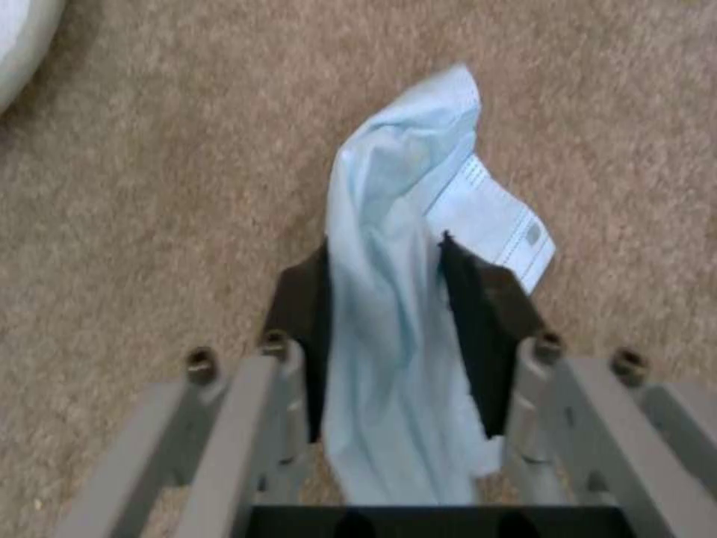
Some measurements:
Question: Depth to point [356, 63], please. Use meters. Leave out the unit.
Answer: 0.160

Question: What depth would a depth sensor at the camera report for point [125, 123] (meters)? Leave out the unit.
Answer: 0.154

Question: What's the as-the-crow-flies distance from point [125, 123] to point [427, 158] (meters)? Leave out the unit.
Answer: 0.129

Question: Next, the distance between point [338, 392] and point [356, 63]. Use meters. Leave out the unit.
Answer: 0.106

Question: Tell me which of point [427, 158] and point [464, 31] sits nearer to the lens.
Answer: point [427, 158]

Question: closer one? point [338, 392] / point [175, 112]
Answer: point [338, 392]

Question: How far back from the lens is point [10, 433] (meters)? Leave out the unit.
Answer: 0.137

